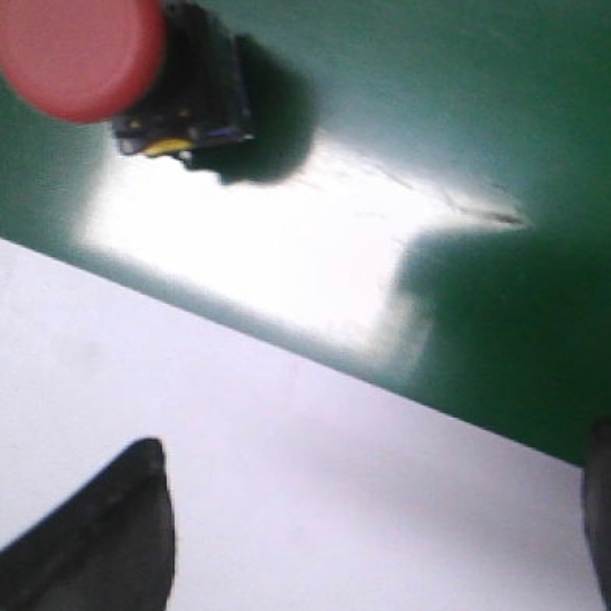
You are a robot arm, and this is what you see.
Query: With respect to the gripper, is the red button at (78, 31) located on the left or on the right?
Result: left
Query: In this wrist-cam shot, should you move up or down to point straight at the red button at (78, 31)?
Result: up
Query: From the tips of the fingers, how far forward along the approach axis is the red button at (78, 31) (centimeters)?
Result: 6.9
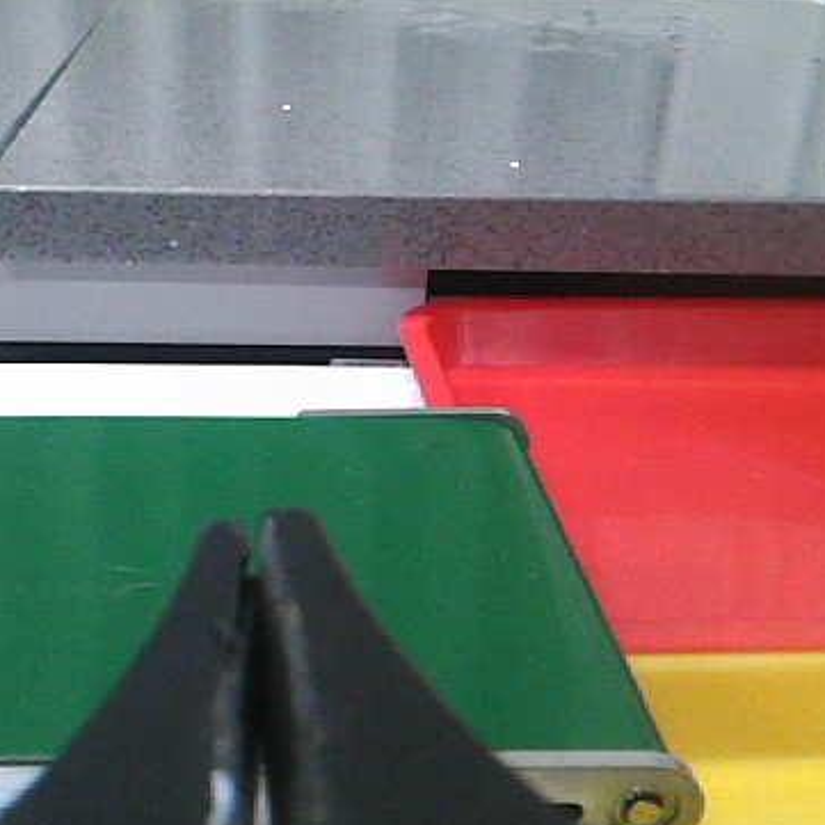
Query: With respect to the gripper, is the red tray at (764, 467) located on the left or on the right?
Result: right
Query: From the tips of the fingers, how far forward along the approach axis is the red tray at (764, 467) (centimeters)?
Result: 32.1
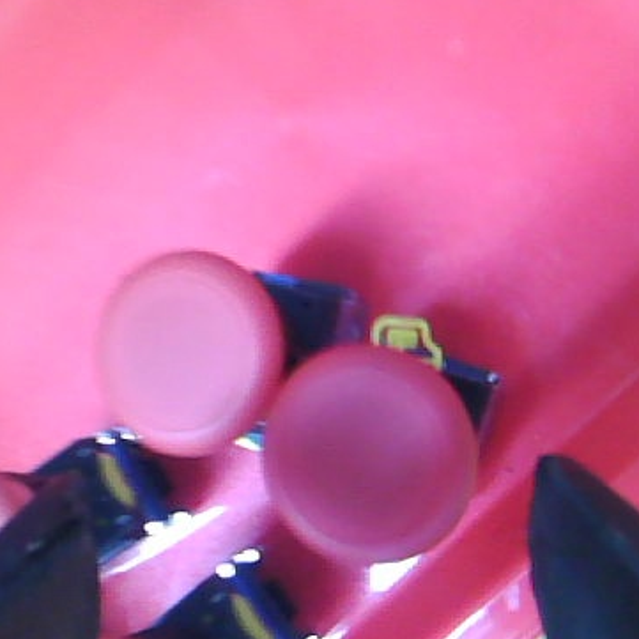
Query: With respect to the gripper, is the red tray at (562, 123) located on the left or on the right?
Result: right
Query: From the tips of the fingers, how far forward along the approach axis is the red tray at (562, 123) (centimeters)?
Result: 11.2
